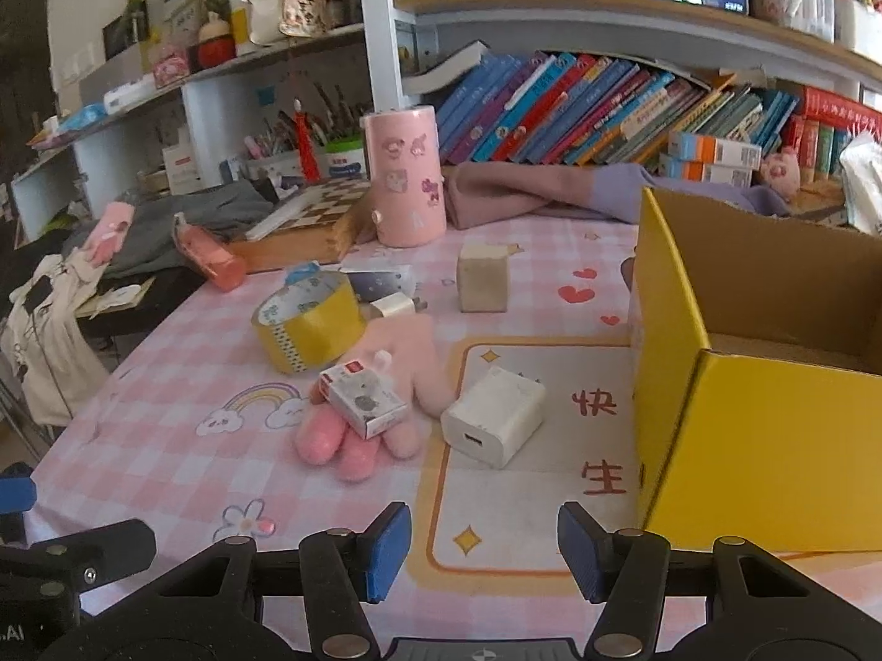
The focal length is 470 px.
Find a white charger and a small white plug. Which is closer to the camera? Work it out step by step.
White charger: pixel (492, 415), depth ≈ 25.5 cm
Small white plug: pixel (394, 308), depth ≈ 35.7 cm
Depths: 25.5 < 35.7
Closer to the camera: white charger
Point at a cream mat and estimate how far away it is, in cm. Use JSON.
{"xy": [559, 434], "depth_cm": 27.6}
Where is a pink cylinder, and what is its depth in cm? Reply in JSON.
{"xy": [405, 175], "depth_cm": 46.1}
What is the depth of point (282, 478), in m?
0.259
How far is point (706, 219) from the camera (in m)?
0.298
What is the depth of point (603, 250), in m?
0.488
